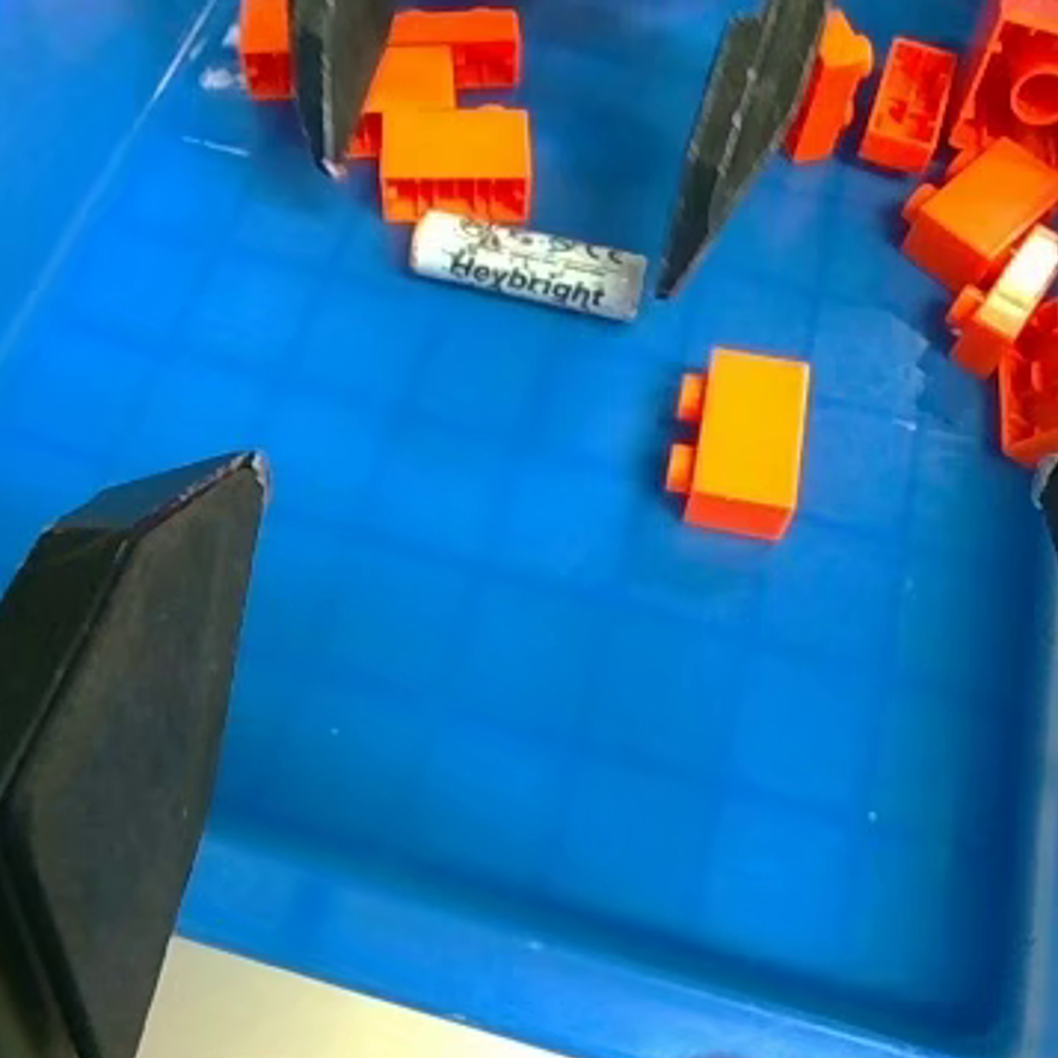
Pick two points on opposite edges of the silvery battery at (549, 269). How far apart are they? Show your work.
Physical span ≈ 4.6 cm
Edges: (410, 239), (644, 291)
Span in the image = √((644 - 410)² + (291 - 239)²) = 240 px
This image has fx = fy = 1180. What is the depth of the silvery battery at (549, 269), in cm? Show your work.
Distance = focal length · physical span / span in the image = 1180 · 4.6 / 240 = 22.6 cm
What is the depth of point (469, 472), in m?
0.21
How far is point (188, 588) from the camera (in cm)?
8.4
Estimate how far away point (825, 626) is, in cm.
20.4
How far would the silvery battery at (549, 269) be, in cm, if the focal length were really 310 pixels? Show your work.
Distance = focal length · physical span / span in the image = 310 · 4.6 / 240 = 5.9 cm
